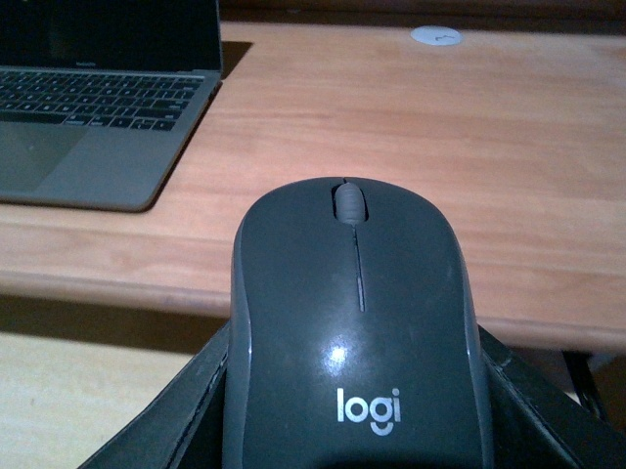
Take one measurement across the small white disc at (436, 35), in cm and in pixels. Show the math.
Physical span: about 7.3 cm
Edges: (410, 35), (462, 35)
Span in the image = 462 - 410 = 52 px
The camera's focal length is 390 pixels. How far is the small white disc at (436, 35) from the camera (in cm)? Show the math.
Depth = focal length * physical span / span in the image = 390 * 7.3 / 52 = 54.8 cm
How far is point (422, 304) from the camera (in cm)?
8.0
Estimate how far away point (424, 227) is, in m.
0.095
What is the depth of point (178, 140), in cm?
32.4
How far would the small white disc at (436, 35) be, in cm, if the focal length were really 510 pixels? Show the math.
Depth = focal length * physical span / span in the image = 510 * 7.3 / 52 = 71.6 cm
